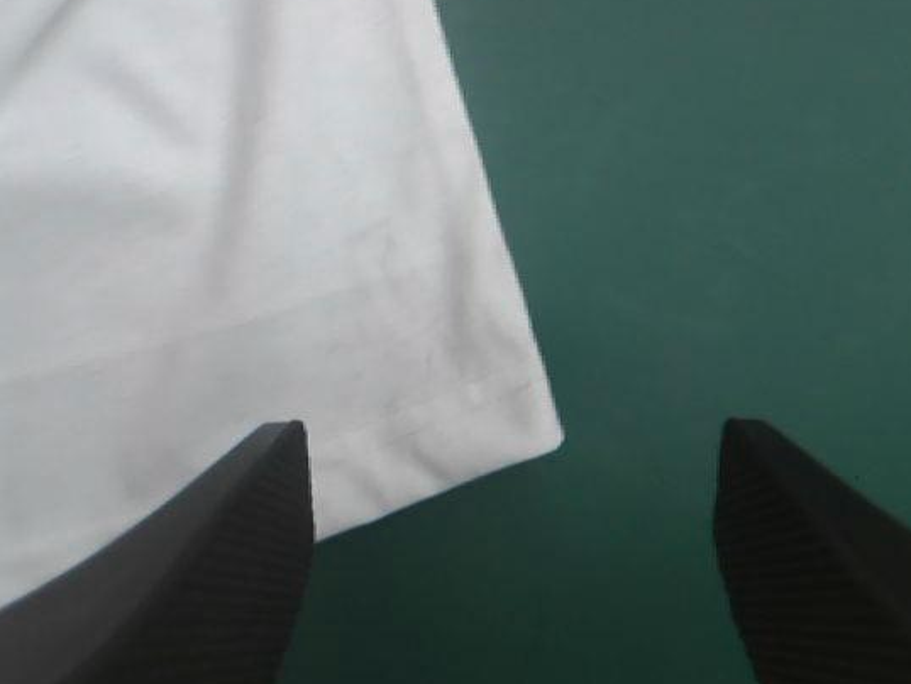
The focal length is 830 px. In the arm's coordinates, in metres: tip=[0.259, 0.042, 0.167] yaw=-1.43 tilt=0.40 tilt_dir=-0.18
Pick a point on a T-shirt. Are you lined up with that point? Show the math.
T-shirt: at (227, 222)
Going straight down, the gripper lands at: (459, 397)
Offset right in the picture ≈ -0.055 m
Offset up in the picture ≈ 0.040 m
Picture right, in the arm's axes = (cos(yaw), sin(yaw)) = (cos(-1.43), sin(-1.43)) = (0.140, -0.990)
Picture up, in the arm's axes = (-sin(yaw), cos(yaw)) = (0.990, 0.140)
Move = offset right · picture right + offset up · picture up = -0.055 · (0.140, -0.990) + 0.040 · (0.990, 0.140) = (0.032, 0.060) m
Target = tip + move = (0.259, 0.042) + (0.032, 0.060) = (0.291, 0.102) m
Length of the move = √(0.032² + 0.060²) = 0.068 m
Lined up (within 0.02 m)? 0.068 ≥ 0.02, so no
